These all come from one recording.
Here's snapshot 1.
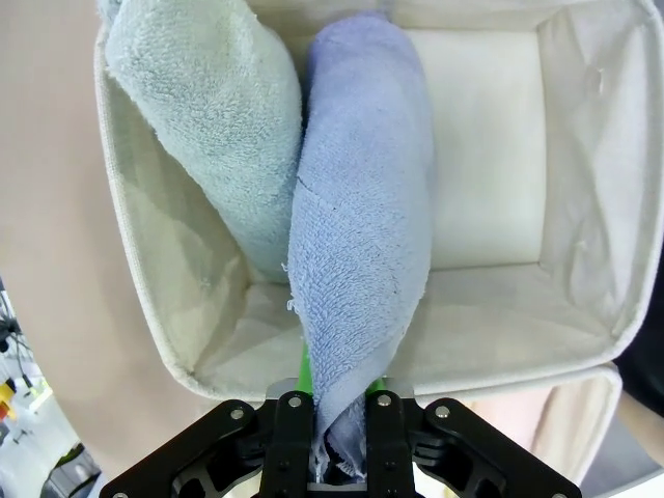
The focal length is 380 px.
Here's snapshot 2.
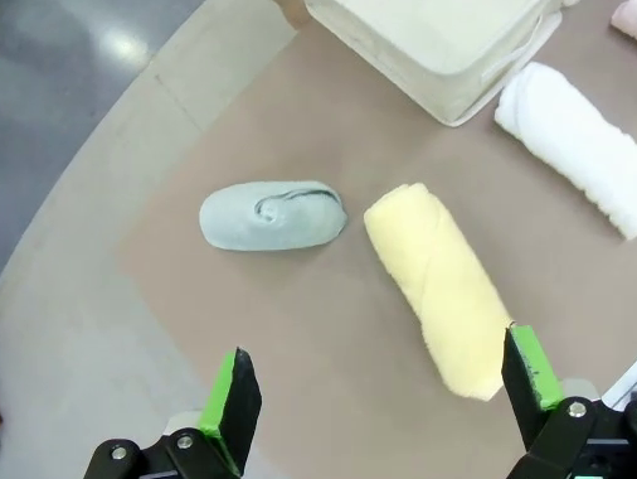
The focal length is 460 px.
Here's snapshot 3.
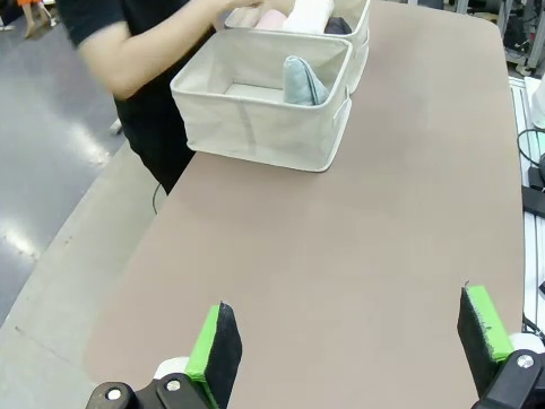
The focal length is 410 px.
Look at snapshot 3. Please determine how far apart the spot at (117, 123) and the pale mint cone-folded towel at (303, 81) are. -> 75.9 in.
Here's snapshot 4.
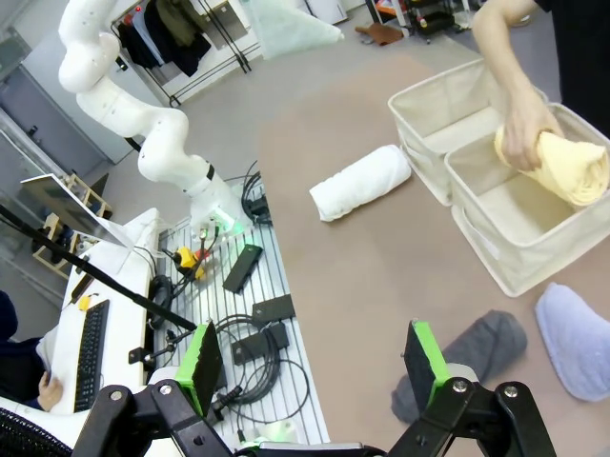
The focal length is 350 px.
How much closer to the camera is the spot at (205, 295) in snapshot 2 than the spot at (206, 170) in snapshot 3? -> 5.2 in.
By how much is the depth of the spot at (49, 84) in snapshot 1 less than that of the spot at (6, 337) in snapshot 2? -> 66.1 in.
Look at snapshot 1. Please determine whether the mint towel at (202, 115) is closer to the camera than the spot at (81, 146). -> Yes.
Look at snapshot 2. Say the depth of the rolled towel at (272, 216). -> 13.9 in.
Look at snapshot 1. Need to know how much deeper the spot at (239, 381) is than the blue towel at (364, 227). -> 3.0 in.
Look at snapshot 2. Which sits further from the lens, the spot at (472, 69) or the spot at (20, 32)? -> The spot at (20, 32).
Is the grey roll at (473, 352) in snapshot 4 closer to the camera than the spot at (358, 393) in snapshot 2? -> Yes.
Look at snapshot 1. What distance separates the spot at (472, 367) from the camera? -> 7.8 in.
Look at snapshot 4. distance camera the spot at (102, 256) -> 50.5 in.
